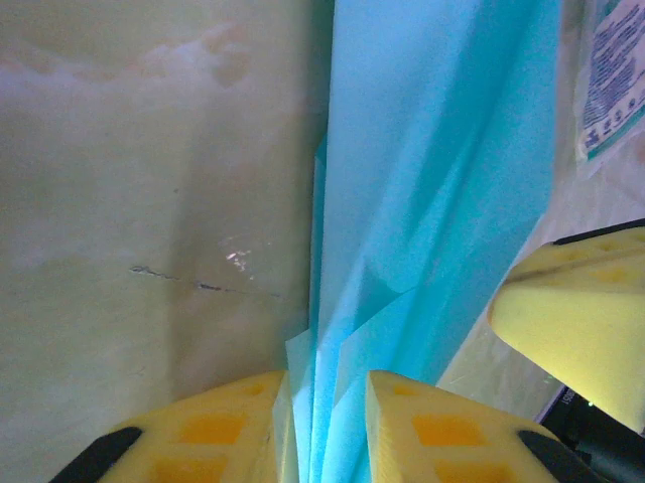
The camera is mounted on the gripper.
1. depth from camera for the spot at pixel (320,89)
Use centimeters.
Approx. 8 cm
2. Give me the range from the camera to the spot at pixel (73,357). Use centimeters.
Approx. 6 cm
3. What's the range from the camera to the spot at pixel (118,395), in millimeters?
Approx. 69 mm
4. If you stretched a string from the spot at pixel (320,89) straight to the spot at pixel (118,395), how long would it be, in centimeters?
Approx. 7 cm
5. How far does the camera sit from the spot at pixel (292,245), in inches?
Approx. 3 in
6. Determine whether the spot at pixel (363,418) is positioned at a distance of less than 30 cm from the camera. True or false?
True
